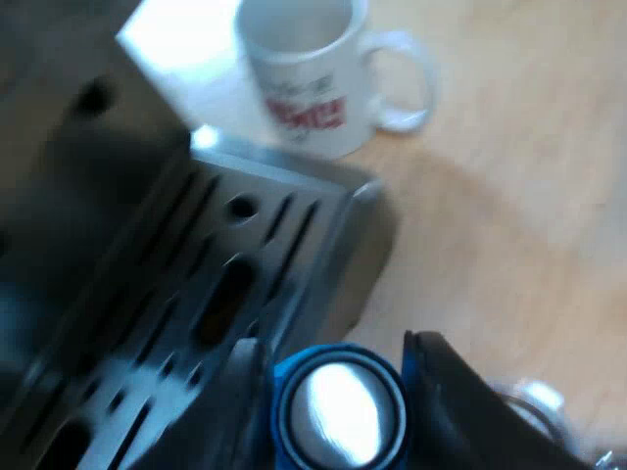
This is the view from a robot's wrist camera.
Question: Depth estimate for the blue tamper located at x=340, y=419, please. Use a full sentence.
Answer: In camera coordinates, the blue tamper located at x=340, y=419 has a depth of 10.3 centimetres.

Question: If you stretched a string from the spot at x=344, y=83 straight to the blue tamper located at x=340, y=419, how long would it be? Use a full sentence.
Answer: The spot at x=344, y=83 and the blue tamper located at x=340, y=419 sit about 28.6 centimetres from each other.

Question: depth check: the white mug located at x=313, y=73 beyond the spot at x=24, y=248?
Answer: yes

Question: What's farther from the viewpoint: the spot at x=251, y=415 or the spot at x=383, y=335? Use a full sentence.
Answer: Looking at the spot at x=251, y=415 and the spot at x=383, y=335, the one further back is the spot at x=383, y=335.

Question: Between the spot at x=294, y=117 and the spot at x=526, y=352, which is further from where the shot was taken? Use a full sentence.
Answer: Comparing the spot at x=526, y=352 with the spot at x=294, y=117, the object at greater depth is the spot at x=294, y=117.

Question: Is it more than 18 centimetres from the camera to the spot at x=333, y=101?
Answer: yes

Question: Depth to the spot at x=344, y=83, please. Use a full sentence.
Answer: The estimated depth of the spot at x=344, y=83 from the camera is 35.7 centimetres.

